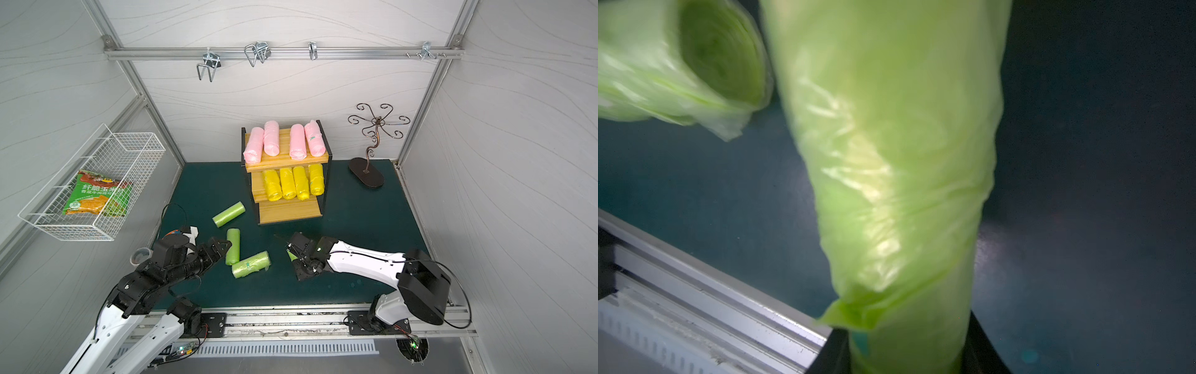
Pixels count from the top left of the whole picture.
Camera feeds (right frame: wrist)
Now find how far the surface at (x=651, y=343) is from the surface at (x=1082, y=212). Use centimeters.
Approximately 39.1 cm.
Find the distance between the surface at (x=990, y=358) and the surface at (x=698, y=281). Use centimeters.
Approximately 24.2 cm.
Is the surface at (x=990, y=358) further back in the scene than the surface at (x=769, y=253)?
No.
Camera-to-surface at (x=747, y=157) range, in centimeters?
Approximately 15.2 cm.
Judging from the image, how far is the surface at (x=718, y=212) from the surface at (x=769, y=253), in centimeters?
Approximately 5.2 cm.
